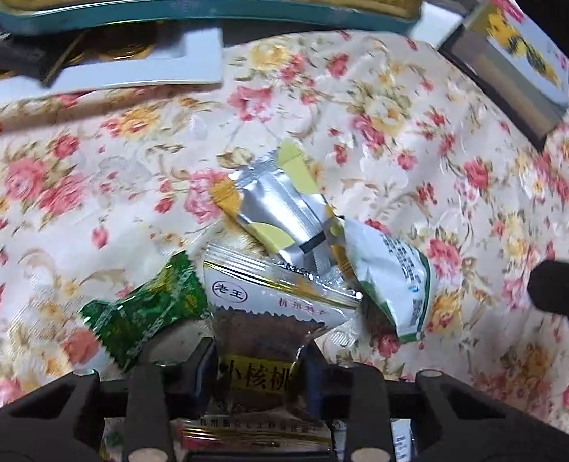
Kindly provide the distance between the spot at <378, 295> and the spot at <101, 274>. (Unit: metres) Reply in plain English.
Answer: I'd say 0.126 meters.
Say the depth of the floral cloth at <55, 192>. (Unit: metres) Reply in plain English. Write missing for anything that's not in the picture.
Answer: That's 0.168 meters.
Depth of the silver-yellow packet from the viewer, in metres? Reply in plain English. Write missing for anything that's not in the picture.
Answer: The camera is 0.180 meters from the silver-yellow packet.
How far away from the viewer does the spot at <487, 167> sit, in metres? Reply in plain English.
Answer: It's about 0.247 meters away.
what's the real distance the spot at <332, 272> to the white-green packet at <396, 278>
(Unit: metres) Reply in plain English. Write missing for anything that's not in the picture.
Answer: approx 0.036 meters
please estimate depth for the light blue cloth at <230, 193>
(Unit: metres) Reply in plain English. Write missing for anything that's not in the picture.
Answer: missing
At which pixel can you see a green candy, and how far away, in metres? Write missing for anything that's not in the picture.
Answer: <143, 314>, 0.150 meters
